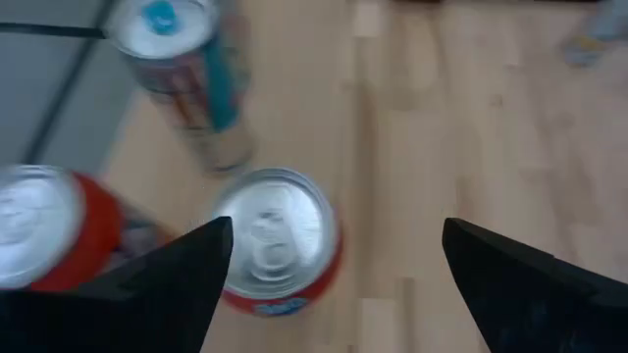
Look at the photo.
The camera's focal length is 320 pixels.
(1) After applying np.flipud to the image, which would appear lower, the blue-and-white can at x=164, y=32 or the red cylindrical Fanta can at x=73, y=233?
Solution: The blue-and-white can.
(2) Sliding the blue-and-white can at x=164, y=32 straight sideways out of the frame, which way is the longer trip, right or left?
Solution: Right.
